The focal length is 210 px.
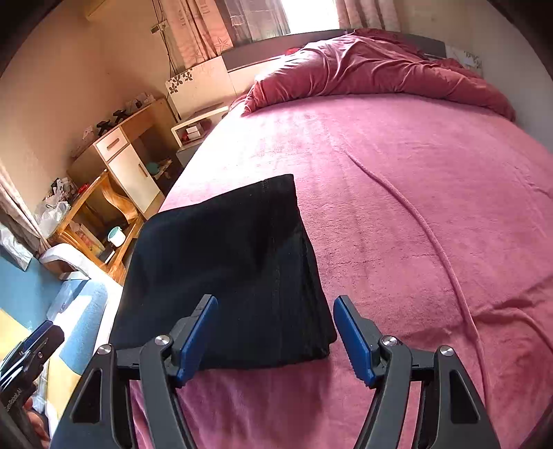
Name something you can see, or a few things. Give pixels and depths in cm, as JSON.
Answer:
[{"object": "pants", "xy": [225, 269], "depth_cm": 22.2}]

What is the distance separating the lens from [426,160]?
0.328m

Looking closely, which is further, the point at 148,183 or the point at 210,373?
the point at 148,183

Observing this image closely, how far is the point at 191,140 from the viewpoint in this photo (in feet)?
4.798

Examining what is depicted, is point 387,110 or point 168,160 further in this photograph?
point 168,160

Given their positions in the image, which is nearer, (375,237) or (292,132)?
(375,237)

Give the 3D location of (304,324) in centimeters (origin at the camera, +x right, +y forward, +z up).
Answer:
(2.3, 15.6, -6.6)

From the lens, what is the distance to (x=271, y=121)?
652 millimetres

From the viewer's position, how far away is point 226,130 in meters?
0.726

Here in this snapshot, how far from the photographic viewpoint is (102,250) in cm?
101.5

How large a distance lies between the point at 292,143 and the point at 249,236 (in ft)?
1.183

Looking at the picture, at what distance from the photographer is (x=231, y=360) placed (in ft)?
0.504

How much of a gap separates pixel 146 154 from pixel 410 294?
228.0cm

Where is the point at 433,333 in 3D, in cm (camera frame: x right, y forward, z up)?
(16.7, 16.1, -9.8)

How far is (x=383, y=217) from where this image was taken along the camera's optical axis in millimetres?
271

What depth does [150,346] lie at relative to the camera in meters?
0.065

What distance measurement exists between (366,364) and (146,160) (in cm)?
219.6

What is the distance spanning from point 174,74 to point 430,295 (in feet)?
6.892
